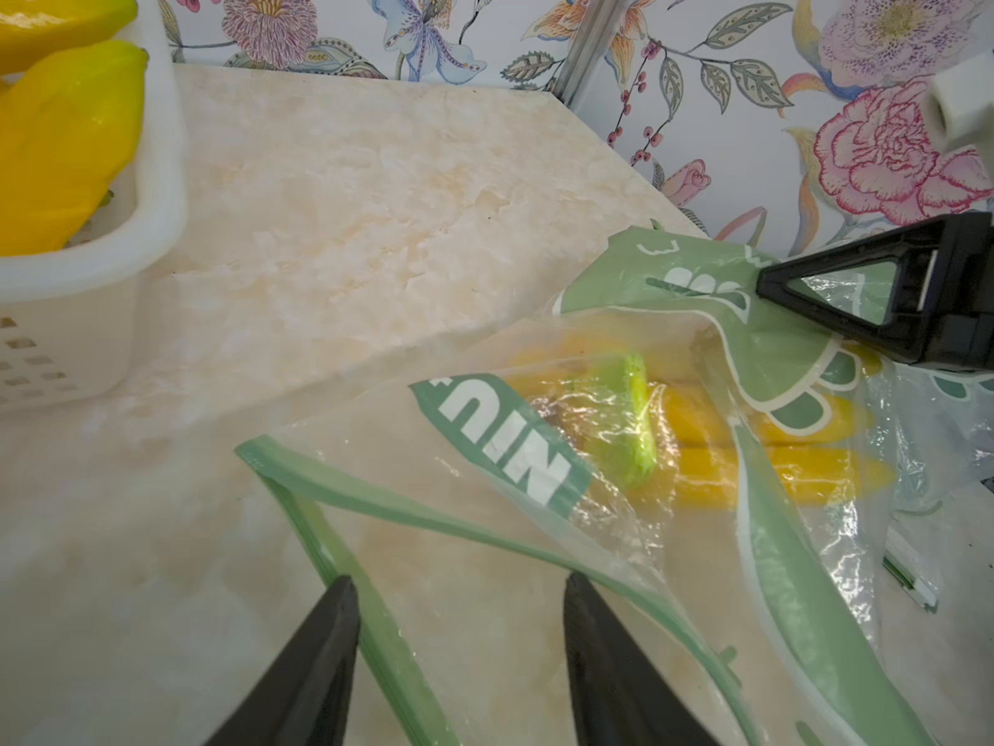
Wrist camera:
A puck slides from the yellow banana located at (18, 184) horizontally toward the right border of the image. Will it go over the image's central vertical line? -> yes
Swiping the yellow banana toward the gripper: right or left, from the camera's view? -> right
